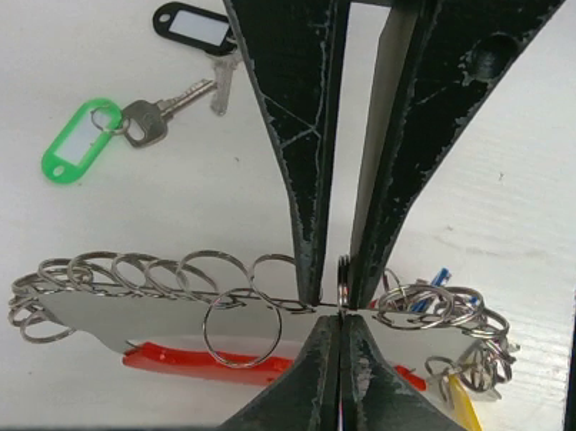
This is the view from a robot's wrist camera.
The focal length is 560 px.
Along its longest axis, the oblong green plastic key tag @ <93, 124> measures 4.8 centimetres.
